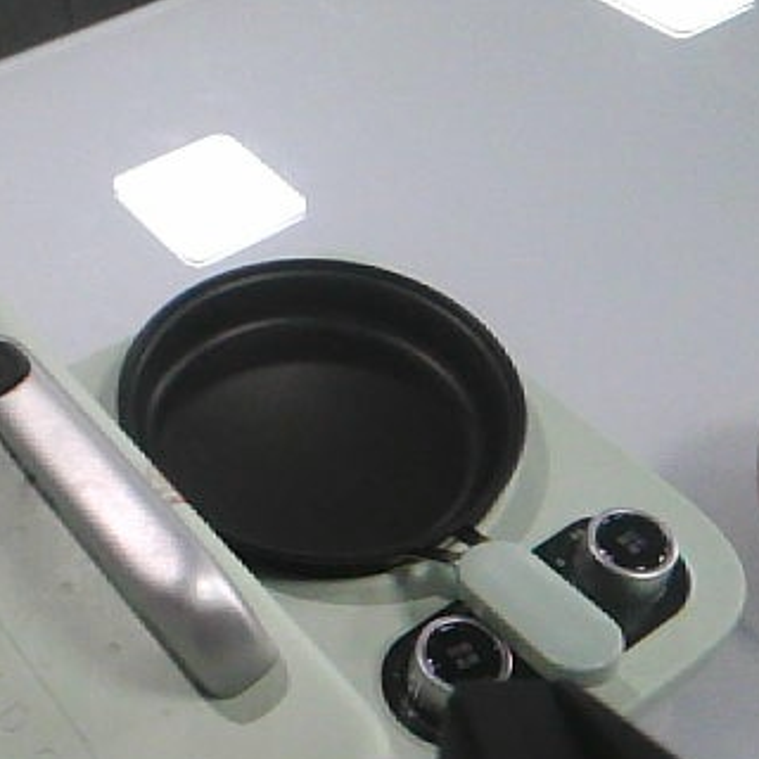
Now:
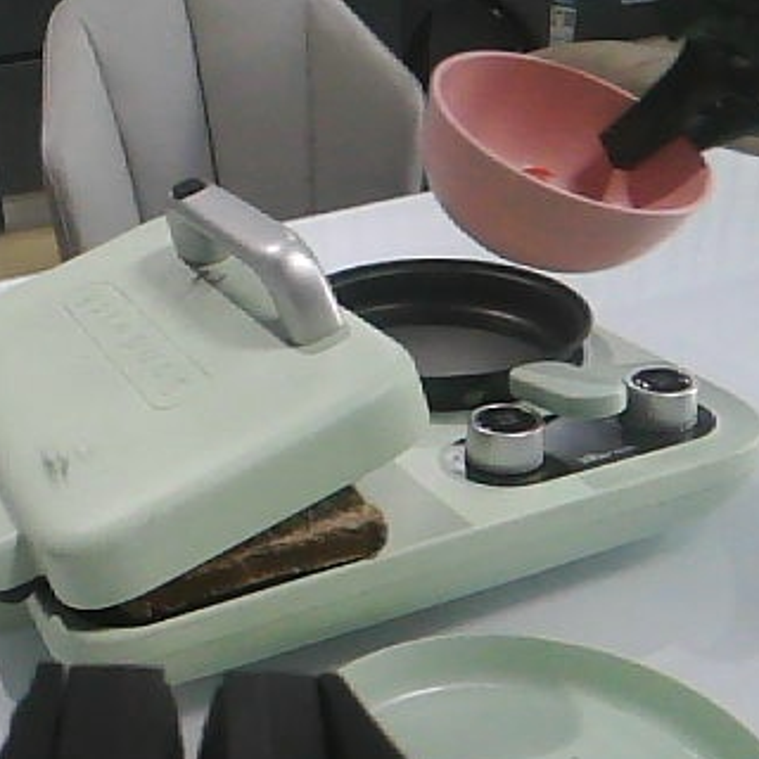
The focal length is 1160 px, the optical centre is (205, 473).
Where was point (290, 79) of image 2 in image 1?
out of view
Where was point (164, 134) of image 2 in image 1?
out of view
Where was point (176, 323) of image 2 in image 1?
[14, 599]
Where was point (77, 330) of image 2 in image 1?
out of view
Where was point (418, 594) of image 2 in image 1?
out of view
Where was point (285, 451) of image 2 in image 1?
out of view
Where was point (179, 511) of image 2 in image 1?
out of view
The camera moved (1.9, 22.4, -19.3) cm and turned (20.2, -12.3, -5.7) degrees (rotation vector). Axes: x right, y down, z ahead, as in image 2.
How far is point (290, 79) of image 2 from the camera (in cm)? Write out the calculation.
Same point in image 1: out of view, so can't triangulate
Estimated depth ≈ 143.2 cm
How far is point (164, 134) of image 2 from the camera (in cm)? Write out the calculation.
Same point in image 1: out of view, so can't triangulate
Estimated depth ≈ 141.8 cm
